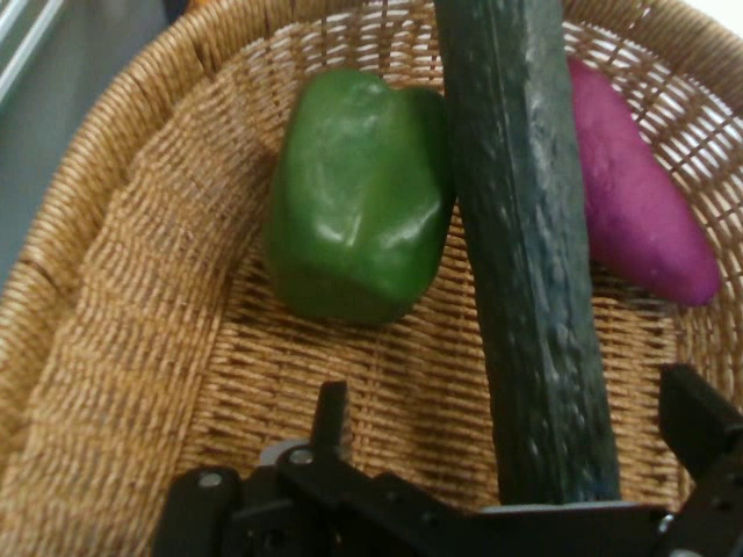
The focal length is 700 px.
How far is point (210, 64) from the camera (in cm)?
25.7
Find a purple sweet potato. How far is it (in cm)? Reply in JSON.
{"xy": [646, 237], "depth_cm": 25.9}
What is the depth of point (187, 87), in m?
0.25
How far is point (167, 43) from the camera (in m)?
0.24
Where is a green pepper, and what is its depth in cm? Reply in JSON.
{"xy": [362, 200], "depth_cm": 22.7}
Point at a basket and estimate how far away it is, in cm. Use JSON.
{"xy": [156, 362], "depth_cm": 24.7}
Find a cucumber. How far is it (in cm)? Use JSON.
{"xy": [506, 80], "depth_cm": 19.9}
